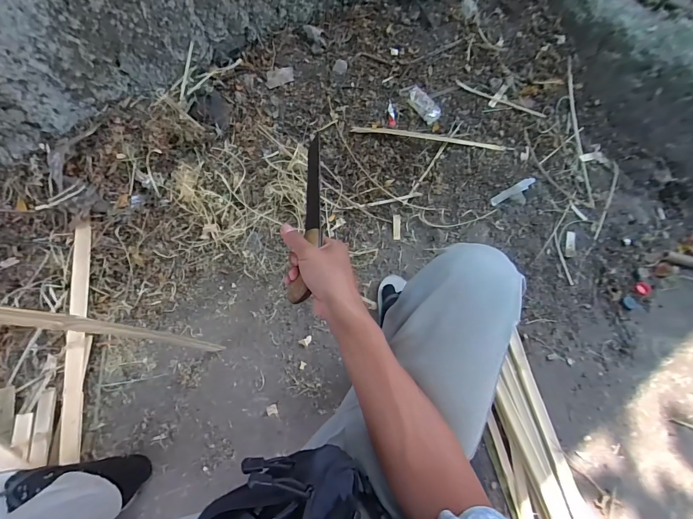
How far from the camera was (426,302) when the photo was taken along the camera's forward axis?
1.297 ft

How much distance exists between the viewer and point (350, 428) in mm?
447

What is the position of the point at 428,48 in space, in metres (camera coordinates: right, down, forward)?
(0.251, -0.642, 1.066)

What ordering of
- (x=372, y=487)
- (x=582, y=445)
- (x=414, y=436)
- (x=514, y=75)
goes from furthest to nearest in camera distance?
(x=514, y=75), (x=582, y=445), (x=372, y=487), (x=414, y=436)

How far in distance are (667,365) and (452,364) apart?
0.79 meters

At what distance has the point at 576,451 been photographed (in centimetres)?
75.1

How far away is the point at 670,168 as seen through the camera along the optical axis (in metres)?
1.05

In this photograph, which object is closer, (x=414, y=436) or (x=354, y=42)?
(x=414, y=436)

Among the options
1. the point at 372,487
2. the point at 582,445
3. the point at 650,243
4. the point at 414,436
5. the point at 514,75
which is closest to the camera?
the point at 414,436

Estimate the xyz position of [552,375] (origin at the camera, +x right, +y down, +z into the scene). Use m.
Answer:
(0.473, 0.267, 0.803)

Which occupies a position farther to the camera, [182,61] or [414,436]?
[182,61]

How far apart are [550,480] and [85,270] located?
109.1 cm

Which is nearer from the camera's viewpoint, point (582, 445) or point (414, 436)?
point (414, 436)

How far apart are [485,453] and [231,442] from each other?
0.54 meters

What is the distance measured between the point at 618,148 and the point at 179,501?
1.51 m

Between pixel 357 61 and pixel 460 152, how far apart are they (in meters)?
0.40

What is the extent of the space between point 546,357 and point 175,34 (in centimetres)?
118.2

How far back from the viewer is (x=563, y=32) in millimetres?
1146

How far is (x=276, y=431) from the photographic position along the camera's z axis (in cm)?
75.5

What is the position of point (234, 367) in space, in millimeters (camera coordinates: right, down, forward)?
(-256, 248, 806)

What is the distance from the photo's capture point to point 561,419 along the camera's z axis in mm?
760

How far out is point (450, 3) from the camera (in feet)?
3.61

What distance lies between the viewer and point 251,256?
0.86 metres
